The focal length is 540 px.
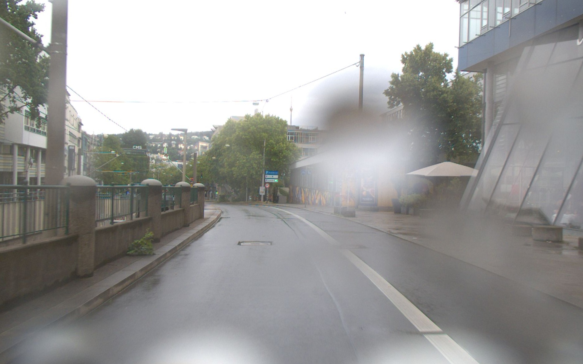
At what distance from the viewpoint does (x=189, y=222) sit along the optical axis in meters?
17.7

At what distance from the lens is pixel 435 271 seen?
949cm

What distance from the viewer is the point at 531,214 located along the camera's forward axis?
19.7 m

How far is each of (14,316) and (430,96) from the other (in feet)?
114

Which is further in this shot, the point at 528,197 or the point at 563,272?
the point at 528,197

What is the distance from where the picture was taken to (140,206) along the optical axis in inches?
461

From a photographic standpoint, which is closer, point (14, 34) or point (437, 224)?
point (14, 34)

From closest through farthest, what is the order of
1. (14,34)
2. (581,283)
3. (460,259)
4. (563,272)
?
(14,34)
(581,283)
(563,272)
(460,259)

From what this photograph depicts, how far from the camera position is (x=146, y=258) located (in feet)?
33.3

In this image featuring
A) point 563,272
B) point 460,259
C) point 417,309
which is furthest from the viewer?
point 460,259

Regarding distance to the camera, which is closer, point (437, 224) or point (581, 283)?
point (581, 283)

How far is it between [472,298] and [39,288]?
215 inches

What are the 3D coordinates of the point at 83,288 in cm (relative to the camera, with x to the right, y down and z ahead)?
(-277, 136, 724)

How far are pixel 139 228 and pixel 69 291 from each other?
4.25 m

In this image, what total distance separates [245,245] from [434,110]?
90.0 feet

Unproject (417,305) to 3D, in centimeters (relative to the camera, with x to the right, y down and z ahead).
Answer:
(161, 150, 685)

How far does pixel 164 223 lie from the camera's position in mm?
13828

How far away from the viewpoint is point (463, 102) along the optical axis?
1498 inches

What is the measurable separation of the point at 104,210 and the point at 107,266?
91 cm

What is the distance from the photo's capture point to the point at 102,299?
6.77 meters

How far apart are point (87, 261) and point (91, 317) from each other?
1468mm

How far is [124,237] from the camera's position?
10.1 meters

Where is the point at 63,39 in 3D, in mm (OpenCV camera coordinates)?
(-3309, -1976, 7903)
